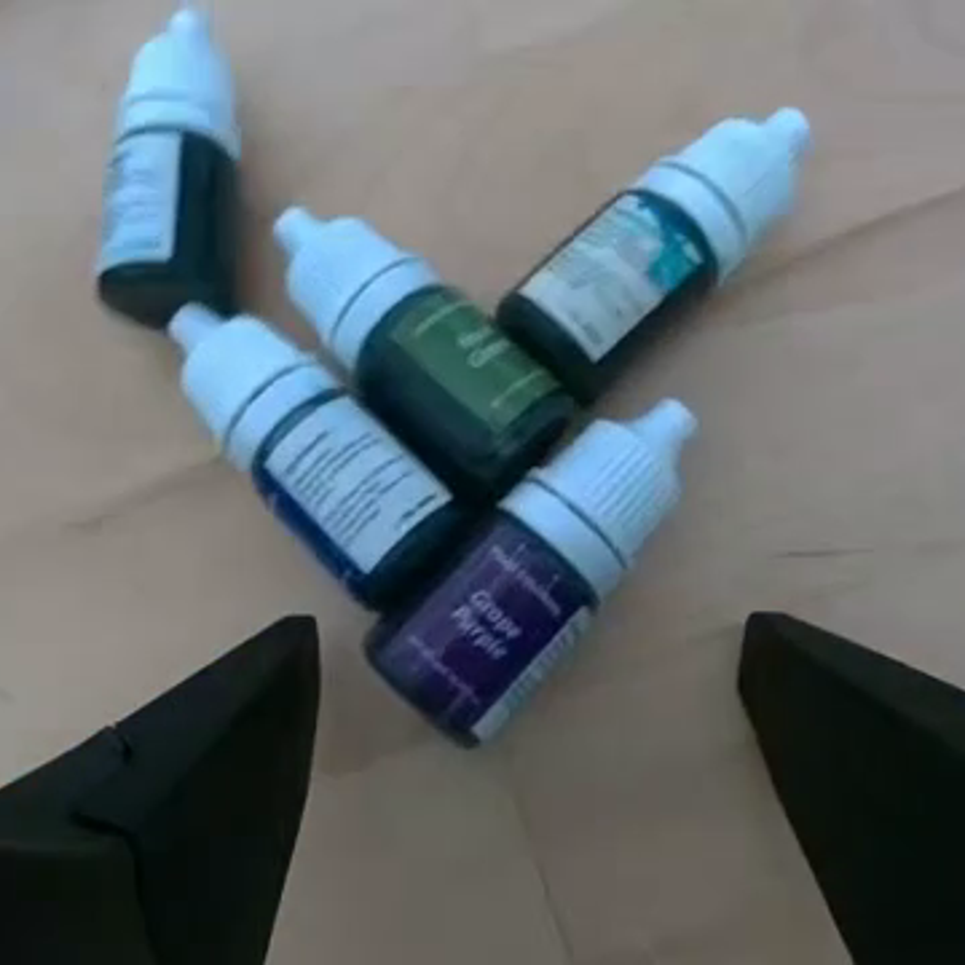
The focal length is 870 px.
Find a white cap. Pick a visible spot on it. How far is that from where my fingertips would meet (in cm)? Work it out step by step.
Where the fingertips would meet: pixel (532, 643), depth: about 11.0 cm
White cap: pixel (352, 277), depth: about 11.4 cm
Forward = object depth - fingertip depth = 11.4 - 11.0 = 0.4 cm
Right of the fingertips: about -2.3 cm
Down from the fingertips: about -4.7 cm
Total distance = sqrt(forward^2 + right^2 + down^2) = sqrt(0.4^2 + (-2.3)^2 + (-4.7)^2) = 5.2 cm
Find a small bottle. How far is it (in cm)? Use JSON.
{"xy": [465, 652], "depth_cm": 9.9}
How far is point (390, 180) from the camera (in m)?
0.133
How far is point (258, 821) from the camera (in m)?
0.081
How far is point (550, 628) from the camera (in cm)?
10.1
